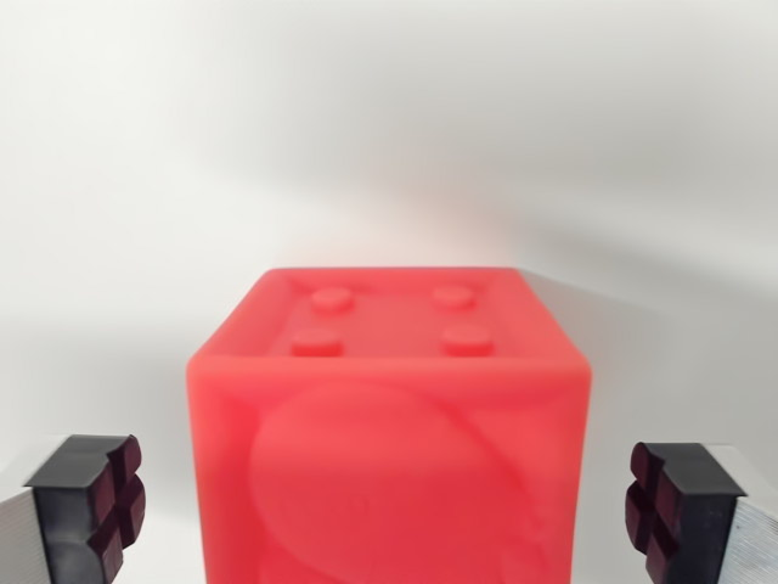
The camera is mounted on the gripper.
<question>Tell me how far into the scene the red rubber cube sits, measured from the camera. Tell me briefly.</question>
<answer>Somewhere near 8.3 cm.</answer>
